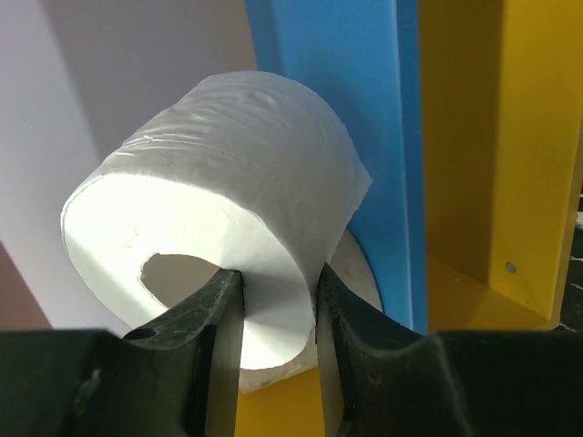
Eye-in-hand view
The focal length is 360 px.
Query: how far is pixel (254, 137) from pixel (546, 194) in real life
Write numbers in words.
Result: twenty-four centimetres
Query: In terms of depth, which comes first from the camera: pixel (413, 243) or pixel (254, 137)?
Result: pixel (254, 137)
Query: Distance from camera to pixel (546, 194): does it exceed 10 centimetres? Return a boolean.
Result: true
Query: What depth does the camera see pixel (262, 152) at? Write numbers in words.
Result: twelve centimetres
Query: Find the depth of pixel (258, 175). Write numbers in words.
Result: eleven centimetres
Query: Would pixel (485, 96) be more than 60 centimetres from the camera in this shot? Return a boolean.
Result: false
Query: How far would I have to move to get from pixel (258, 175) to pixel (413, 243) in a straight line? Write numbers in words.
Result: twelve centimetres
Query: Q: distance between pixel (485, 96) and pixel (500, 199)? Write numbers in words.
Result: eight centimetres
